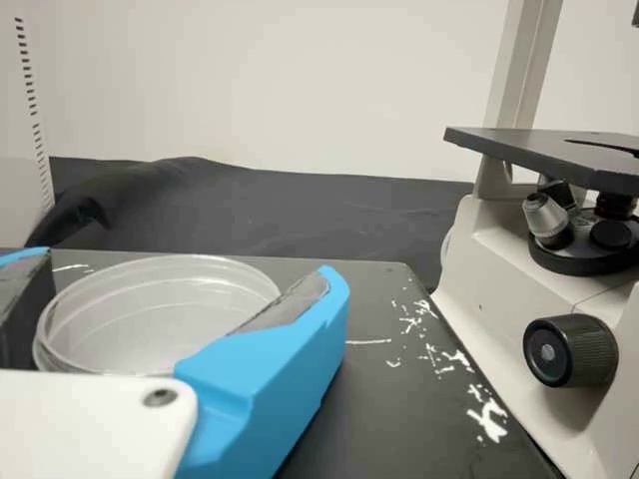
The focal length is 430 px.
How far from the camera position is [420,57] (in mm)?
983

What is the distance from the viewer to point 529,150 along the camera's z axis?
0.313m

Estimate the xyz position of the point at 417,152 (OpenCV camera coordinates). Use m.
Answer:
(0.240, -0.212, 1.069)

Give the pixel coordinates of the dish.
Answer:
[151,310]

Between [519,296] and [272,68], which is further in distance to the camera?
[272,68]

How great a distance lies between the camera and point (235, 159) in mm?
1107

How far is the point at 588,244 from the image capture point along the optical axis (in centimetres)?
34.4

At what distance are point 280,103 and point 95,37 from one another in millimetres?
444

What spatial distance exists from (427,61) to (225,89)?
474 millimetres

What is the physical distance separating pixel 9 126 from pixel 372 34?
0.732m

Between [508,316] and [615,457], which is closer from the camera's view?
[615,457]

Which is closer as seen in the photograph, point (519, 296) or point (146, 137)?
point (519, 296)

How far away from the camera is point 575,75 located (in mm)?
942

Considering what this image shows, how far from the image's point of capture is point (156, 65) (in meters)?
1.029

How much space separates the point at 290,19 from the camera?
96.8 cm

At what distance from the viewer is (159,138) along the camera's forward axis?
1098 mm

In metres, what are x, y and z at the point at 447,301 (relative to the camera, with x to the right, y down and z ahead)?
(0.135, 0.067, 0.460)

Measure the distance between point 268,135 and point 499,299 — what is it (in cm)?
80.9
